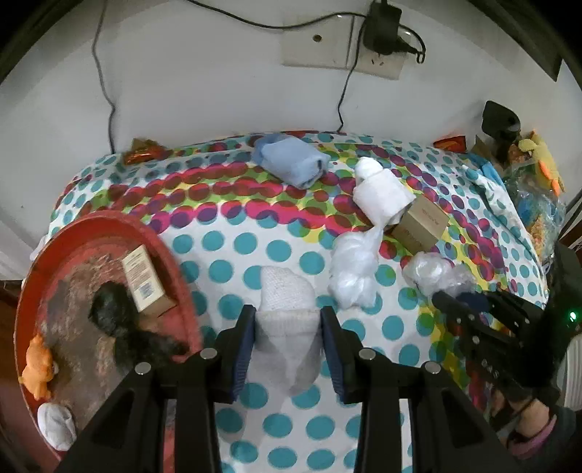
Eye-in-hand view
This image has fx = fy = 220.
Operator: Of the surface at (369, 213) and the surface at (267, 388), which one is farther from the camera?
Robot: The surface at (369, 213).
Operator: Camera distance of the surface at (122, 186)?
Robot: 0.253 m.
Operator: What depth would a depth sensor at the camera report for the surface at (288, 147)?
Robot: 0.240 m.
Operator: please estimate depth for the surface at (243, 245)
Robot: 0.222 m.
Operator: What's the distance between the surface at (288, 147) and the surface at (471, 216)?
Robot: 0.294 m.
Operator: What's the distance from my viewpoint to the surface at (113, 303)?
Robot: 0.151 m.
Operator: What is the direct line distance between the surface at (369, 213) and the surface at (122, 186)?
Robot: 0.335 m.
